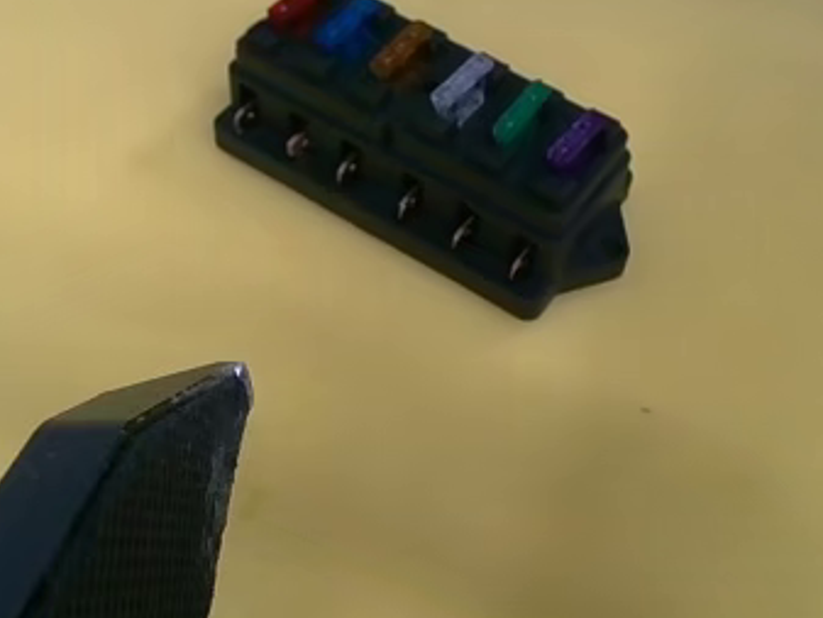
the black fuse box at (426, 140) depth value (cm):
21.2
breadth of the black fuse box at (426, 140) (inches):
1.9
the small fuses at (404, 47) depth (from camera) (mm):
219
